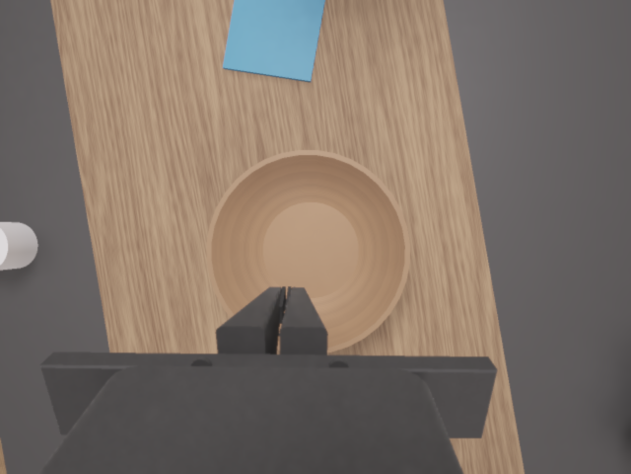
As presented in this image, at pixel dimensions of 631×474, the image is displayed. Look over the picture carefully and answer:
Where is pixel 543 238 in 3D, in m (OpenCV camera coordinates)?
(0.151, 0.001, 0.238)

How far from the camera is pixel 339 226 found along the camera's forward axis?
242 millimetres

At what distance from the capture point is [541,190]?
0.238m

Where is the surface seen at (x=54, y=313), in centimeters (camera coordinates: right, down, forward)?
(-18.9, 5.5, 26.1)

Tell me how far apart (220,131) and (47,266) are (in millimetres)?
159

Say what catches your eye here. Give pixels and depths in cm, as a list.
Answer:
- tile [274,38]: 24.5 cm
- bowl [312,241]: 24.3 cm
- cylinder [16,245]: 24.4 cm

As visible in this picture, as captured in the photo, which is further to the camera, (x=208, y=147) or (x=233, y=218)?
(x=208, y=147)

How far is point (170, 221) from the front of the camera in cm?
25.4

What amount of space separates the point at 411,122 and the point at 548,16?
0.367 ft

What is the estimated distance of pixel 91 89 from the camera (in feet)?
0.842

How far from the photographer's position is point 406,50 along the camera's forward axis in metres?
0.242

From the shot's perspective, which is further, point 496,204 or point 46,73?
point 46,73

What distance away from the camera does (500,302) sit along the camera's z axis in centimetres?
24.0

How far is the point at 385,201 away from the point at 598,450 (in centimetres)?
21.8

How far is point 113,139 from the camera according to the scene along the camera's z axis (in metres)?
0.256

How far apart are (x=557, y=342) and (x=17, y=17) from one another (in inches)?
17.36

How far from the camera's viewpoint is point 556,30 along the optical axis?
236mm
